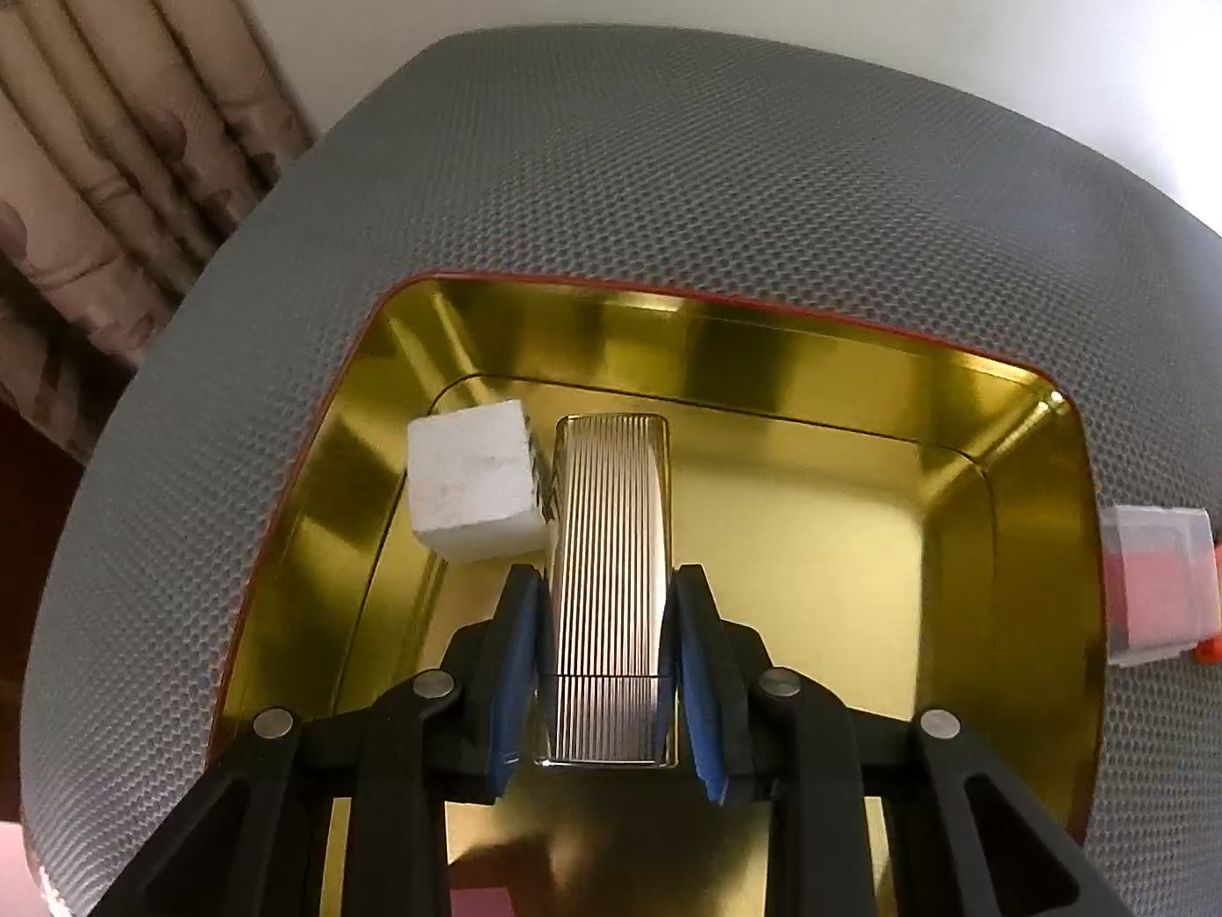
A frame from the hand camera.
Prompt: Looking at this photo's reflection in a mirror, which side of the picture is the gold tin tray @ x=1026, y=513 on, left or right?
Response: left

Prompt: Would you need to subtract from the gold tin tray @ x=1026, y=513's x-coordinate to reach the centre's x?
Response: yes

